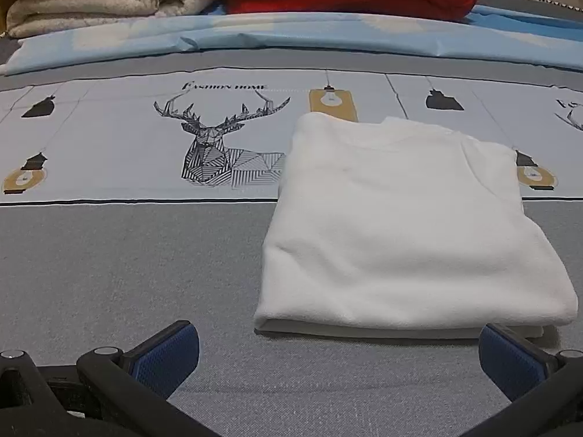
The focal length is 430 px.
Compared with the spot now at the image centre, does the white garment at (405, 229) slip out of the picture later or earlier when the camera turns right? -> later
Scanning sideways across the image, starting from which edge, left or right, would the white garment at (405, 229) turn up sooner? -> right
